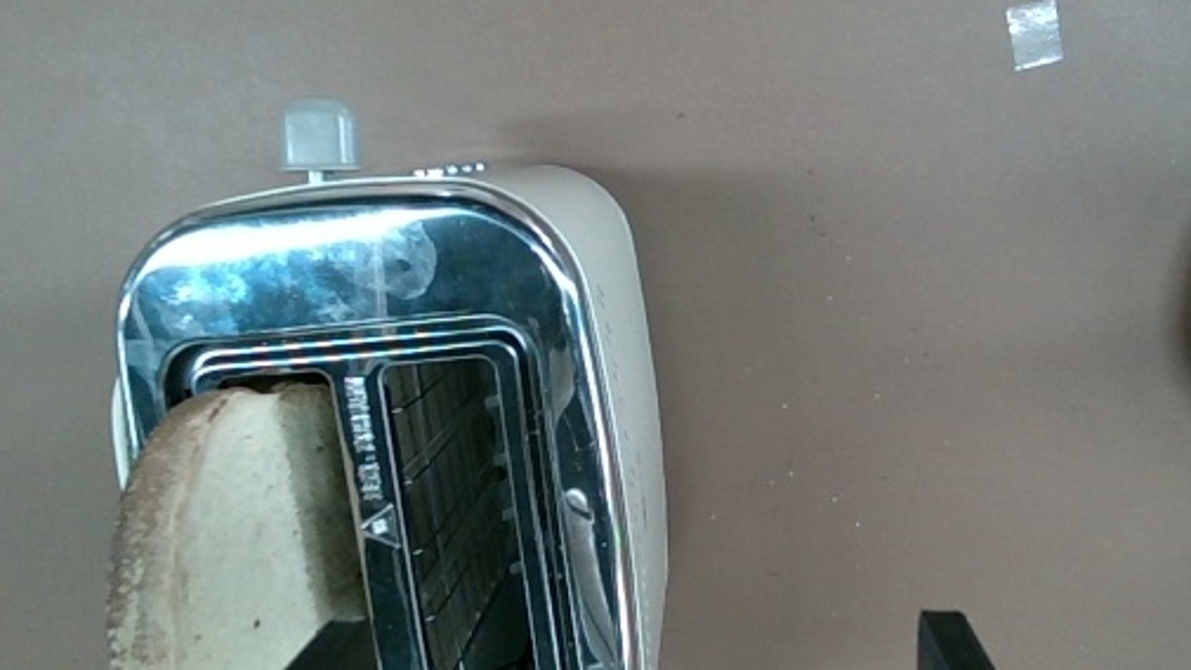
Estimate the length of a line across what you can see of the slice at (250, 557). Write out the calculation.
Actual span ~ 7.6 cm
Edges: (111, 568), (358, 549)
Span in pixels = sqrt((358 - 111)**2 + (568 - 549)**2) = 248 px
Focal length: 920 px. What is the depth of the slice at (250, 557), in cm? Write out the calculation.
Depth = focal length * actual span / span in pixels = 920 * 7.6 / 248 = 28.2 cm
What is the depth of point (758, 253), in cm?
46.1
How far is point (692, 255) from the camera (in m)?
0.46
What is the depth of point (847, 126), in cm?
45.1
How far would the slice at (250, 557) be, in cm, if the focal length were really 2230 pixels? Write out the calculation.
Depth = focal length * actual span / span in pixels = 2230 * 7.6 / 248 = 68.3 cm
